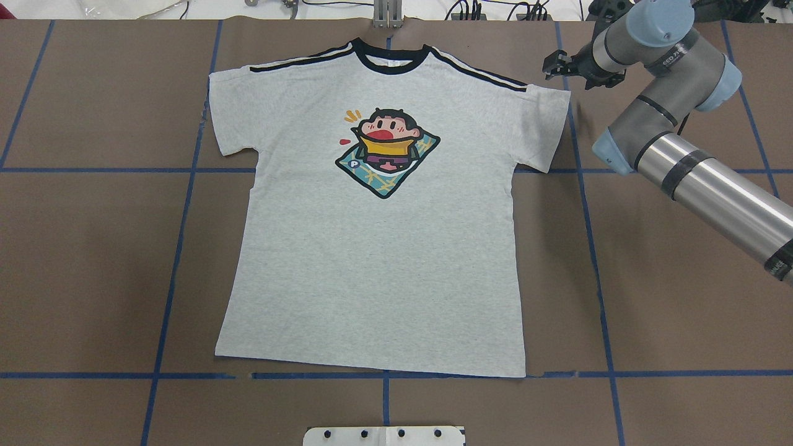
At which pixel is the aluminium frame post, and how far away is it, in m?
(387, 13), 0.990 m
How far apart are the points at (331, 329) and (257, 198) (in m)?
0.304
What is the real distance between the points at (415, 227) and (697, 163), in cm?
46.7
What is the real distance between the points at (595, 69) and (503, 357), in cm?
53.5
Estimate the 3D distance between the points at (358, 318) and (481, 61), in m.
0.642
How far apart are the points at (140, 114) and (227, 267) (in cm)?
41.2
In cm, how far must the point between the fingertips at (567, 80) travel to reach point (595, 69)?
16.0
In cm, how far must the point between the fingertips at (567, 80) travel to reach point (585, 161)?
17.8
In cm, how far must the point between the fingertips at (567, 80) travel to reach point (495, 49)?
19.2
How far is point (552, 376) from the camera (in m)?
0.762
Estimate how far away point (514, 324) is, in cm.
78.9
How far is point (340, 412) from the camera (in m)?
0.734
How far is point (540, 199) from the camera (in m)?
0.882
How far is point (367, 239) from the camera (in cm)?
84.5
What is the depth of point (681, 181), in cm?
61.3
